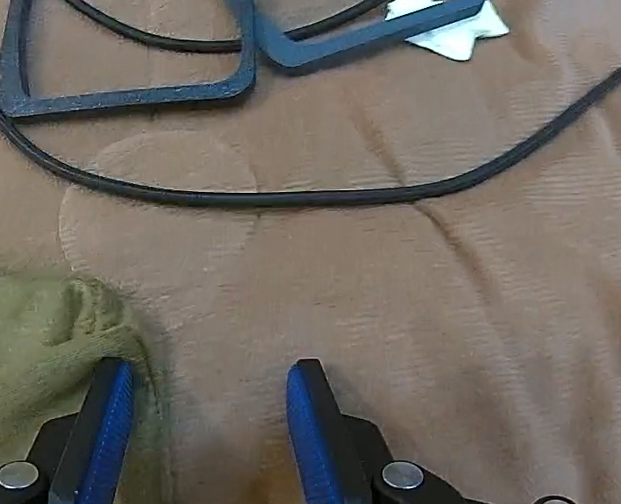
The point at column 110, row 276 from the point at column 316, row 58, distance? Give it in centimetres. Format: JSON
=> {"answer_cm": 7.6}
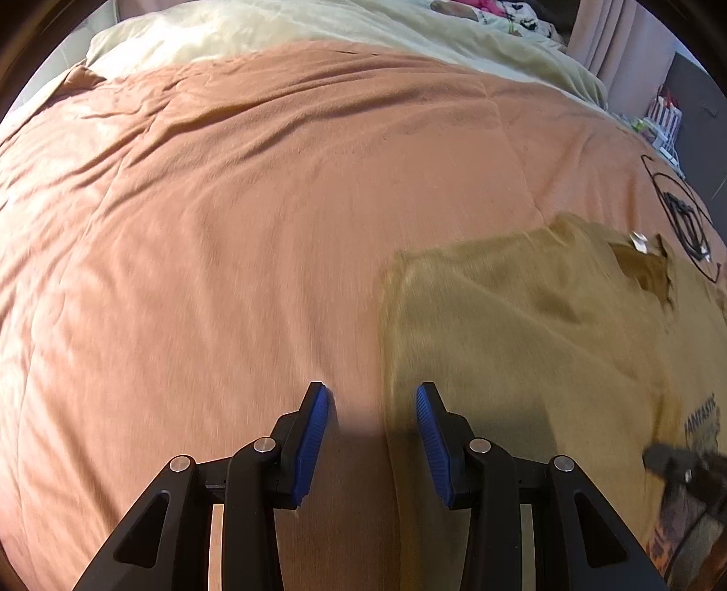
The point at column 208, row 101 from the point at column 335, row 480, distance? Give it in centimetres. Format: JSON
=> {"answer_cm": 33.9}
